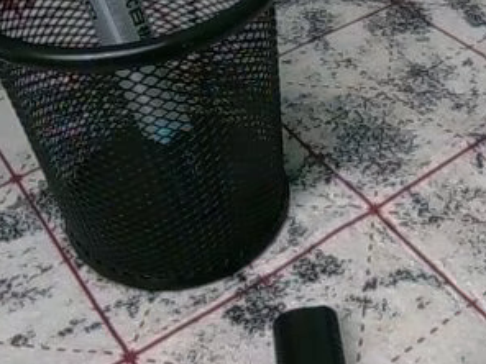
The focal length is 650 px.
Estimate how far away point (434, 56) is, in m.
0.295
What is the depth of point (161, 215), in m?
0.194
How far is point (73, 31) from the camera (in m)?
0.217
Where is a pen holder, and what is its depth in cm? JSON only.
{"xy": [155, 133], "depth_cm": 16.9}
